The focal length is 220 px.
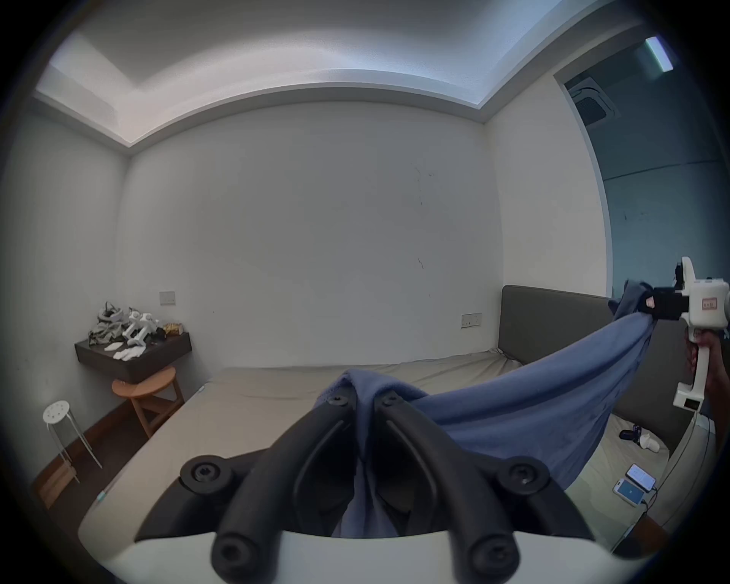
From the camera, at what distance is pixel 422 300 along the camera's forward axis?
1355 millimetres

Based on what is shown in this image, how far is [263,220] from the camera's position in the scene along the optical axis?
1195 millimetres

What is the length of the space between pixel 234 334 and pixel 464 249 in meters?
1.641

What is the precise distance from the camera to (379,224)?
4.188 ft

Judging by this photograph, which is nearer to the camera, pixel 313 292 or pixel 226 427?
pixel 226 427

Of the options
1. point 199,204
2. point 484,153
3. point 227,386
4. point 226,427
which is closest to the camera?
point 226,427

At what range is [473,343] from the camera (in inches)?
56.41

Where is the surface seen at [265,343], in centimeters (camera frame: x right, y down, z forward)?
(-63.9, 32.5, 127.0)

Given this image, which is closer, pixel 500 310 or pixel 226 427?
pixel 226 427

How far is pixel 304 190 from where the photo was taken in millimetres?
1205

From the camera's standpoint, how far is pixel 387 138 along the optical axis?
48.13 inches

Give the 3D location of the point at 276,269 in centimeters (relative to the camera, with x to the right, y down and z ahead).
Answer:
(-53.5, -14.1, 123.5)

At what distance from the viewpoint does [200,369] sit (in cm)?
123.0

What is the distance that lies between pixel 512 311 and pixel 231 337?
6.242ft

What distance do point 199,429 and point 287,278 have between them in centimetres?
95.0

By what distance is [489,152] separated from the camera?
1.306 m

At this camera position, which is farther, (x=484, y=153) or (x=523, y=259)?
(x=484, y=153)

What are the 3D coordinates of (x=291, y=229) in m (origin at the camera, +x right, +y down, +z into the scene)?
(-0.443, -0.386, 1.221)

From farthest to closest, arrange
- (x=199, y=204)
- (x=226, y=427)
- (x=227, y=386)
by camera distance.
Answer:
(x=199, y=204) > (x=227, y=386) > (x=226, y=427)

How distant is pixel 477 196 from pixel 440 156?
1.293ft

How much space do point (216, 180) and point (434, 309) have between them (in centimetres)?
173.2

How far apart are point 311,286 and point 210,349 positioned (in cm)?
87.8

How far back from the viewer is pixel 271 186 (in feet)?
3.858
